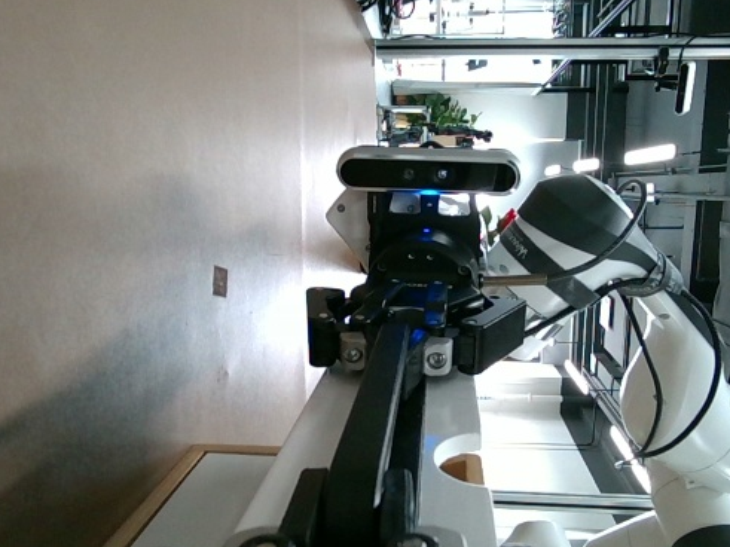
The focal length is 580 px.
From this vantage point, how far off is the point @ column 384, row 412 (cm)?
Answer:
17.7
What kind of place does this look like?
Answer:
An indoor workshop or lab
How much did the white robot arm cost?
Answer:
I can't tell what the robot arm cost from a photo.
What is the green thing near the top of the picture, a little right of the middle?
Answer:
A leafy plant
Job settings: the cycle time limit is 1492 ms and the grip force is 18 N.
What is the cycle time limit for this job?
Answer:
The cycle time limit is 1492 ms.
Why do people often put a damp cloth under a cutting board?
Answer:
It keeps the board from sliding around while they chop.
